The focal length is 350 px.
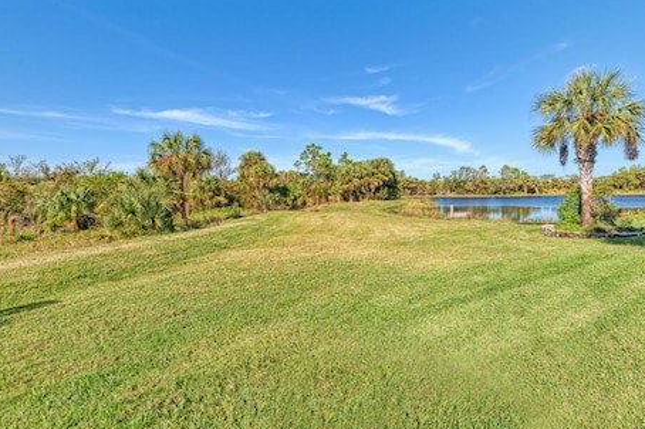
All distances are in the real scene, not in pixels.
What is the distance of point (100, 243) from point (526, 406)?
11313 millimetres

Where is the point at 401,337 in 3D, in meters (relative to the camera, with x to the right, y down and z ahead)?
(0.85, 1.27, 3.81)

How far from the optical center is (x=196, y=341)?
12.7ft

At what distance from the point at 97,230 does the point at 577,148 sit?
1692 cm

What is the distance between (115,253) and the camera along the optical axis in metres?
8.41

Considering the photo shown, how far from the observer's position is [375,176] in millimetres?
46456

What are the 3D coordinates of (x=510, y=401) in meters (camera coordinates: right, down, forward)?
(1.40, 1.36, 2.66)

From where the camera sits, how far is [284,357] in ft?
11.3

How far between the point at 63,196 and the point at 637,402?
17103 millimetres

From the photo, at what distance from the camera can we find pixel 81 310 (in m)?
4.93

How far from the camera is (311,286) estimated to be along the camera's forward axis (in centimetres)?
580

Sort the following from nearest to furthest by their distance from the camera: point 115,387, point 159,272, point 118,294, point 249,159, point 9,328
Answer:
point 115,387
point 9,328
point 118,294
point 159,272
point 249,159

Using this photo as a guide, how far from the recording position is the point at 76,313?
4816mm

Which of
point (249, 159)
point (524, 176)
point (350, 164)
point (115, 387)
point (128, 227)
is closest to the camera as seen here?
point (115, 387)

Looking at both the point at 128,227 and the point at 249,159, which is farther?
the point at 249,159

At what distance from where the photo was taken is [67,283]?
631 centimetres

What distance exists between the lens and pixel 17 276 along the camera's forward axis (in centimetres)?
647

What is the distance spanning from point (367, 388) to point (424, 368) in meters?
0.60

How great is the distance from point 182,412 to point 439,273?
4749mm

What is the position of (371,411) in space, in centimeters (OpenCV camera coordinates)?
(36, 137, 260)

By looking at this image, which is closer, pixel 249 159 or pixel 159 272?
pixel 159 272

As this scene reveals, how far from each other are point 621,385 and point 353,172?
42.0 metres

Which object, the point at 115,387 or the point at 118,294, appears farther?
the point at 118,294
